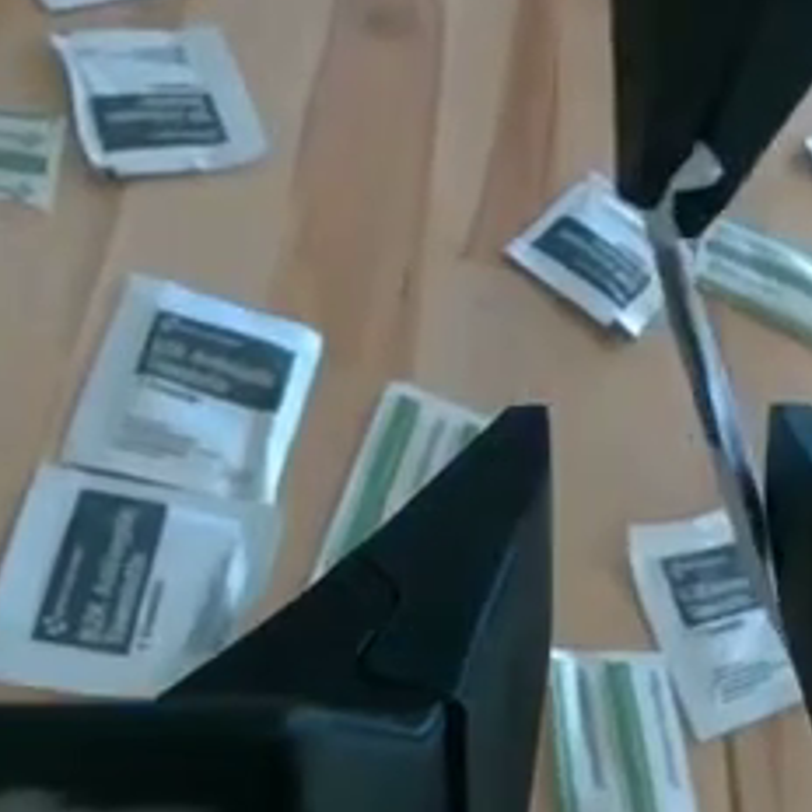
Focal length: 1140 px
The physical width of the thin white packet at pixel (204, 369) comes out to 5 centimetres.
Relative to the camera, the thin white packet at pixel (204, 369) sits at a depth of 29 centimetres.
